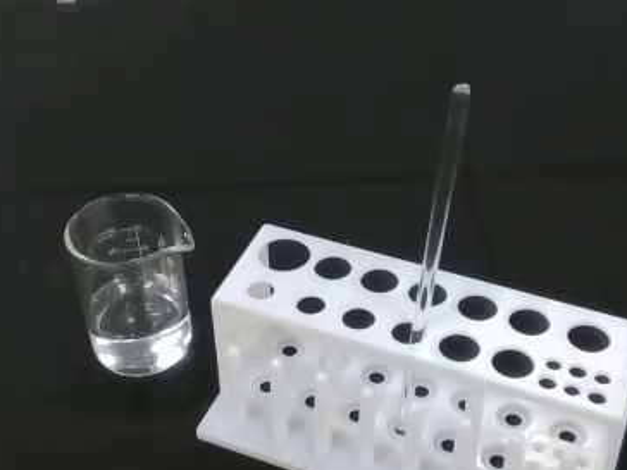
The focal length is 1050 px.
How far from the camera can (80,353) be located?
673mm

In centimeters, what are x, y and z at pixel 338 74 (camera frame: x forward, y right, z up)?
(92.0, 2.2, 14.1)

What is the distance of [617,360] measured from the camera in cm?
54.6

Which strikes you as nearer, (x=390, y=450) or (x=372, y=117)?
(x=390, y=450)

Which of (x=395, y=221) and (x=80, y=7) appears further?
(x=80, y=7)

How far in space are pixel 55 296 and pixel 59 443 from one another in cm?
12.5

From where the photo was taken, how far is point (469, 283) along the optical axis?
0.59m

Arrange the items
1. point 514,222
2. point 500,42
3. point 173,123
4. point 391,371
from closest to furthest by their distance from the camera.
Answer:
point 391,371 → point 514,222 → point 173,123 → point 500,42

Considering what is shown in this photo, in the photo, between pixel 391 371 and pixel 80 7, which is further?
pixel 80 7

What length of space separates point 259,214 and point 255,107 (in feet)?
0.46

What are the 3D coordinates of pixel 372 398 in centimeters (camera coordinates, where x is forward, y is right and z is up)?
(56.7, 3.2, -8.8)

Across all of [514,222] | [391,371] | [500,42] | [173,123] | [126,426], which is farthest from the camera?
[500,42]

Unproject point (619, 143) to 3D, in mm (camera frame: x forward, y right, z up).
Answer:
(841, 242, 73)

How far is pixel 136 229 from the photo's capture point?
659 millimetres

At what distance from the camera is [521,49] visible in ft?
3.11

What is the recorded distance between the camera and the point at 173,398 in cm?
64.5

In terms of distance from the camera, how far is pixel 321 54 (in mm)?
947

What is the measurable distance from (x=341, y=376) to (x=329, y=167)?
0.879 ft

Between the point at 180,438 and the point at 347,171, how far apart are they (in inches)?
10.96

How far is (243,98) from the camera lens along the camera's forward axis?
0.89 m

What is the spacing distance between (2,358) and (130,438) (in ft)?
0.36

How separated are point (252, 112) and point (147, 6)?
0.21 m

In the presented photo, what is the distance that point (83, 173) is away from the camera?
2.682ft
